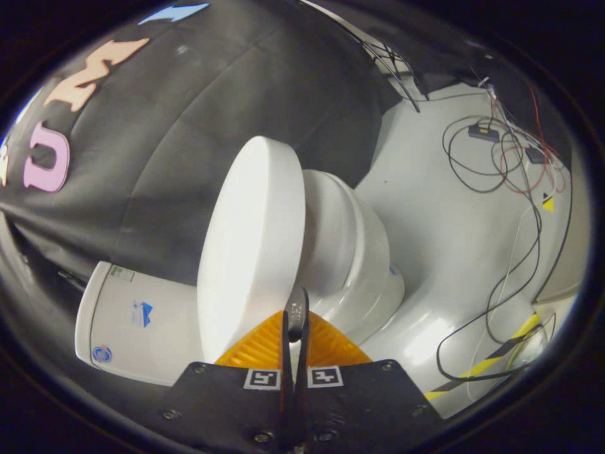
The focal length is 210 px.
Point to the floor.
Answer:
[452, 239]

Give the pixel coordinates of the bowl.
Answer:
(351, 252)

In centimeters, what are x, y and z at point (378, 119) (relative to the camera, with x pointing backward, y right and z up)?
(-74.2, 33.5, 53.7)

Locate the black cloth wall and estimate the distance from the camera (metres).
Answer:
(187,126), 0.478 metres

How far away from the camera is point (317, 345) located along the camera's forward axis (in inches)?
3.59

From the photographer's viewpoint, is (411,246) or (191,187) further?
(191,187)

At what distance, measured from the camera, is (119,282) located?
34.1cm

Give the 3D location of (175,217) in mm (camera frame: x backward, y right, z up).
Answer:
(-633, -445, 44)

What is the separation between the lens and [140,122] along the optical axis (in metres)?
0.400

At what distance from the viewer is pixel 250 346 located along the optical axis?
8.8 cm

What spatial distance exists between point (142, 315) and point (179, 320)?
0.094 metres

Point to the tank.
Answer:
[136,322]

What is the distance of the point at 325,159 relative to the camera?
0.716 m

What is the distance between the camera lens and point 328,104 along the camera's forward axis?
591 millimetres

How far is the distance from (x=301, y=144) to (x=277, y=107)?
0.169 metres

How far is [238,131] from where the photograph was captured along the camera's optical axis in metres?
0.550

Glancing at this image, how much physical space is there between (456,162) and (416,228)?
0.290 meters

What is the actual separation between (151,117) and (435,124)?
3.261 ft

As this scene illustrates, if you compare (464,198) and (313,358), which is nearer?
(313,358)

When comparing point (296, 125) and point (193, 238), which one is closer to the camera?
point (296, 125)

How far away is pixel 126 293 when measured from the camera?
331mm
